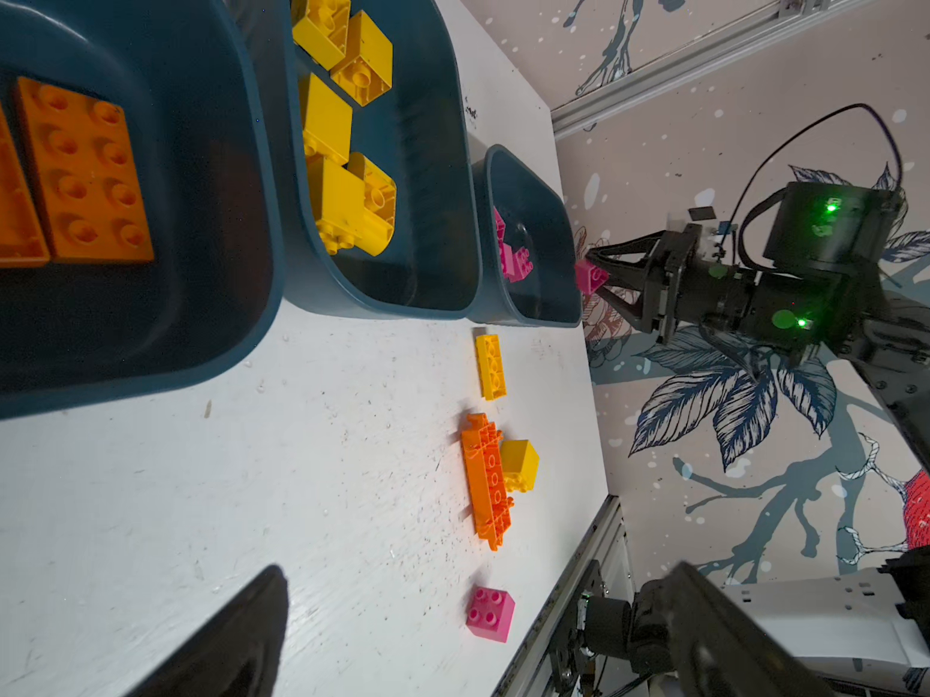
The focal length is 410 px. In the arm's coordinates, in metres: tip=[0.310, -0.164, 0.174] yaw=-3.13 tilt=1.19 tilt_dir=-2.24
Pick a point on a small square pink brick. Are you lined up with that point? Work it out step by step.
Small square pink brick: at (491, 605)
Going straight down, the gripper lands at: (156, 549)
Gap right in the image: about 0.257 m
Gap up in the image: about -0.061 m
Image right, in the arm's axes = (cos(yaw), sin(yaw)) = (cos(-3.13), sin(-3.13)) = (-1.000, -0.012)
Image up, in the arm's axes = (-sin(yaw), cos(yaw)) = (0.012, -1.000)
Move = gap right * image right + gap up * image up = 0.257 * (-1.000, -0.012) + (-0.061) * (0.012, -1.000) = (-0.258, 0.058) m
Target = tip + move = (0.310, -0.164) + (-0.258, 0.058) = (0.052, -0.106) m
Length of the move = sqrt((-0.258)^2 + 0.058^2) = 0.264 m
Lined up (within 0.02 m)? 0.264 >= 0.02, so no
